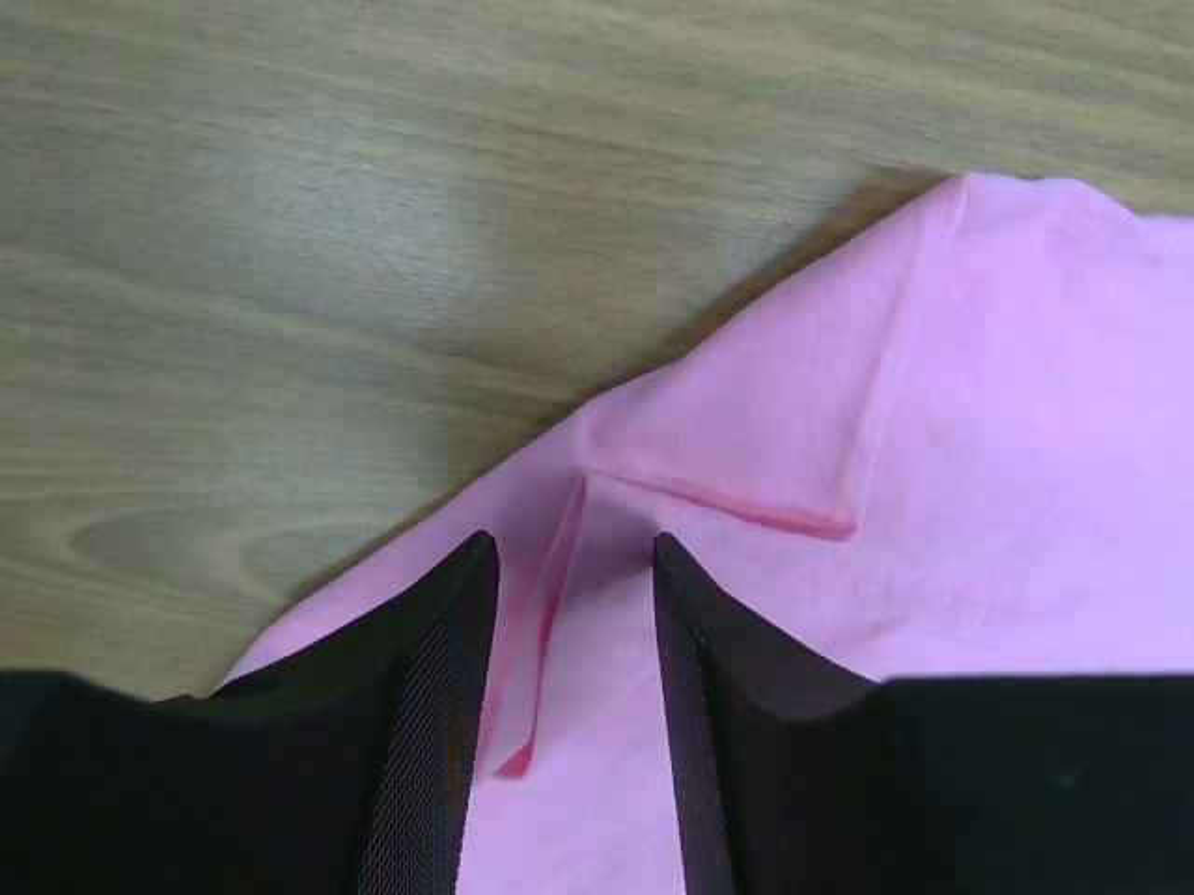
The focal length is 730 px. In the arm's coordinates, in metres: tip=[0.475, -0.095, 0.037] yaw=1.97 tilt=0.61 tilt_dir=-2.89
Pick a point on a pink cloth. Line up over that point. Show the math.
Pink cloth: pixel (926, 455)
Spot straight below the gripper: (567, 525)
Gap right in the image ≈ 0.083 m
Gap up in the image ≈ 0.013 m
Image right, in the arm's axes = (cos(yaw), sin(yaw)) = (cos(1.97), sin(1.97)) = (-0.389, 0.921)
Image up, in the arm's axes = (-sin(yaw), cos(yaw)) = (-0.921, -0.389)
Move = gap right * image right + gap up * image up = 0.083 * (-0.389, 0.921) + 0.013 * (-0.921, -0.389) = (-0.044, 0.071) m
Target = tip + move = (0.475, -0.095) + (-0.044, 0.071) = (0.431, -0.024) m
Length of the move = sqrt((-0.044)^2 + 0.071^2) = 0.084 m
Lined up already (within 0.02 m)? 0.084 >= 0.02, so no
